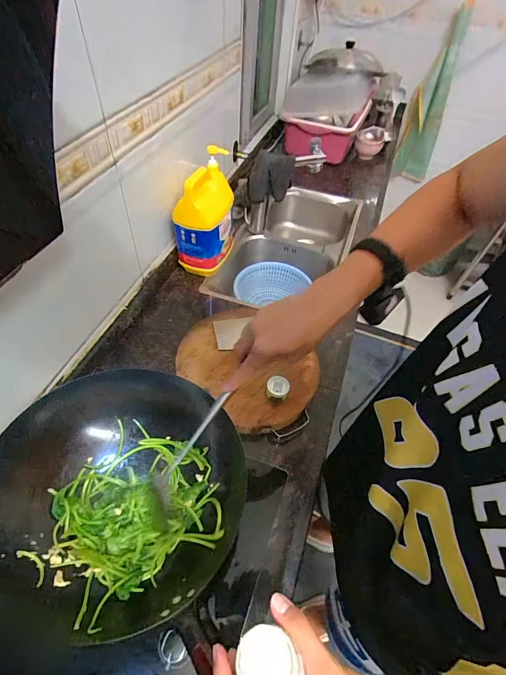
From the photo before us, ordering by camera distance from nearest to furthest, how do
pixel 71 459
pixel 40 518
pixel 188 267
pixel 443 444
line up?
pixel 443 444 < pixel 40 518 < pixel 71 459 < pixel 188 267

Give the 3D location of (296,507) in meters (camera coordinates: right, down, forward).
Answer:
(0.086, 0.340, 0.671)

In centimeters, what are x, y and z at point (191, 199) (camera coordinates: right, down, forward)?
(-15.7, -34.7, 88.1)

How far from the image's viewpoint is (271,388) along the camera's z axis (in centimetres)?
76.1

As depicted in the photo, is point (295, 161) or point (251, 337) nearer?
point (251, 337)

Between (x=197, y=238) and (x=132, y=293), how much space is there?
0.24 metres

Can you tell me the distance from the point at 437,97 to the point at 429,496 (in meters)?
2.56

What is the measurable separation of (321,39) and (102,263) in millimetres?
1996

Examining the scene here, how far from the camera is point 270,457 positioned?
727 millimetres

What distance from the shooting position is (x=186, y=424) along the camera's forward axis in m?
0.68

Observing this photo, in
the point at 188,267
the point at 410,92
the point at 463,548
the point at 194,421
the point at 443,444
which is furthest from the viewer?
the point at 410,92

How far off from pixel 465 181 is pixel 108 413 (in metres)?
0.66

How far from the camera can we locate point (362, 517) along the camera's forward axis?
67.4 cm

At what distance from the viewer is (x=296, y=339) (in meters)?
0.42

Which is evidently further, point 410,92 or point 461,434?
point 410,92

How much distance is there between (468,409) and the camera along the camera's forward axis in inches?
11.12

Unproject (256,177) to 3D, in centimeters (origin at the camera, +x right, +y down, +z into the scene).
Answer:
(1.0, -52.2, 115.3)

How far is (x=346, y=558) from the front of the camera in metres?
0.64

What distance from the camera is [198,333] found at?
0.88m

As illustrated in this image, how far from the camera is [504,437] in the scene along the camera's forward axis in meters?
0.25

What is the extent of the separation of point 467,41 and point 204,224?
169.7cm

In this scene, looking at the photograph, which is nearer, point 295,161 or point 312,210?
point 295,161

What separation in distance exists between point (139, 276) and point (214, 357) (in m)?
0.35
